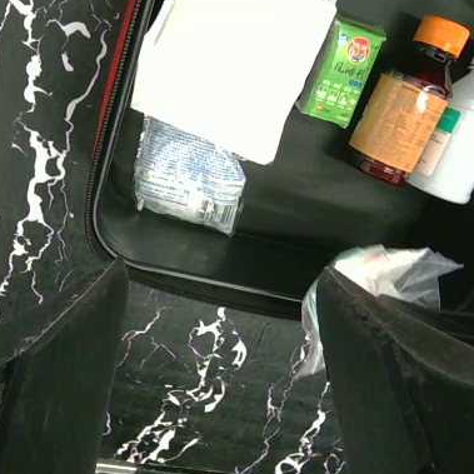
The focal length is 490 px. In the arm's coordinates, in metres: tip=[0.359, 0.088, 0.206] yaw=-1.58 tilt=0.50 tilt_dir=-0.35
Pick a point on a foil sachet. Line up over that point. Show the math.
Foil sachet: pixel (190, 170)
Where the gripper would land: (175, 130)
Gap right in the image ≈ 0.009 m
Gap up in the image ≈ -0.026 m
Image right, in the arm's axes = (cos(yaw), sin(yaw)) = (cos(-1.58), sin(-1.58)) = (-0.009, -1.000)
Image up, in the arm's axes = (-sin(yaw), cos(yaw)) = (1.000, -0.009)
Move = gap right × image right + gap up × image up = 0.009 × (-0.009, -1.000) + (-0.026) × (1.000, -0.009) = (-0.026, -0.009) m
New position = tip + move = (0.359, 0.088) + (-0.026, -0.009) = (0.333, 0.079) m
Distance to move = √((-0.026)² + (-0.009)²) = 0.028 m
Lined up already (within 0.02 m)? 0.028 ≥ 0.02, so no
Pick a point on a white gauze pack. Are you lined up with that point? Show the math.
White gauze pack: pixel (235, 40)
Where the gripper would land: (175, 130)
Gap right in the image ≈ 0.032 m
Gap up in the image ≈ 0.053 m
Image right, in the arm's axes = (cos(yaw), sin(yaw)) = (cos(-1.58), sin(-1.58)) = (-0.009, -1.000)
Image up, in the arm's axes = (-sin(yaw), cos(yaw)) = (1.000, -0.009)
Move = gap right × image right + gap up × image up = 0.032 × (-0.009, -1.000) + 0.053 × (1.000, -0.009) = (0.053, -0.032) m
New position = tip + move = (0.359, 0.088) + (0.053, -0.032) = (0.412, 0.056) m
Distance to move = √(0.053² + (-0.032)²) = 0.062 m
Lined up (within 0.02 m)? 0.062 ≥ 0.02, so no
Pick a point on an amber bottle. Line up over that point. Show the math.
Amber bottle: pixel (407, 110)
Where the gripper would land: (175, 130)
Gap right in the image ≈ 0.134 m
Gap up in the image ≈ 0.014 m
Image right, in the arm's axes = (cos(yaw), sin(yaw)) = (cos(-1.58), sin(-1.58)) = (-0.009, -1.000)
Image up, in the arm's axes = (-sin(yaw), cos(yaw)) = (1.000, -0.009)
Move = gap right × image right + gap up × image up = 0.134 × (-0.009, -1.000) + 0.014 × (1.000, -0.009) = (0.013, -0.134) m
New position = tip + move = (0.359, 0.088) + (0.013, -0.134) = (0.372, -0.046) m
Distance to move = √(0.013² + (-0.134)²) = 0.135 m
Lined up already (within 0.02 m)? 0.135 ≥ 0.02, so no
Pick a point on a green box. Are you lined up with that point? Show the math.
Green box: pixel (344, 70)
Where the gripper would land: (175, 130)
Gap right in the image ≈ 0.101 m
Gap up in the image ≈ 0.035 m
Image right, in the arm's axes = (cos(yaw), sin(yaw)) = (cos(-1.58), sin(-1.58)) = (-0.009, -1.000)
Image up, in the arm's axes = (-sin(yaw), cos(yaw)) = (1.000, -0.009)
Move = gap right × image right + gap up × image up = 0.101 × (-0.009, -1.000) + 0.035 × (1.000, -0.009) = (0.034, -0.101) m
New position = tip + move = (0.359, 0.088) + (0.034, -0.101) = (0.393, -0.013) m
Distance to move = √(0.034² + (-0.101)²) = 0.107 m
Lined up (within 0.02 m)? 0.107 ≥ 0.02, so no
